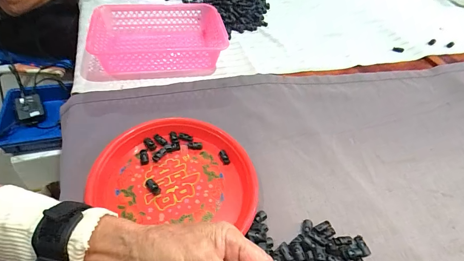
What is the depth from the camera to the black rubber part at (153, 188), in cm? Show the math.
Edge pixels: (147, 179), (159, 194)
True span across the line of sight ≈ 3.0 cm
Span in the image = √((159 - 147)² + (194 - 179)²) = 19 px
Focal length ≈ 280 px
Depth = focal length × true span / span in the image = 280 × 3.0 / 19 = 44.2 cm
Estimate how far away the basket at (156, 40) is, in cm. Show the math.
Edge pixels: (85, 41), (228, 38)
True span across the line of sight ≈ 35.3 cm
Span in the image = √((228 - 85)² + (41 - 38)²) = 143 px
Depth = focal length × true span / span in the image = 280 × 35.3 / 143 = 69.1 cm
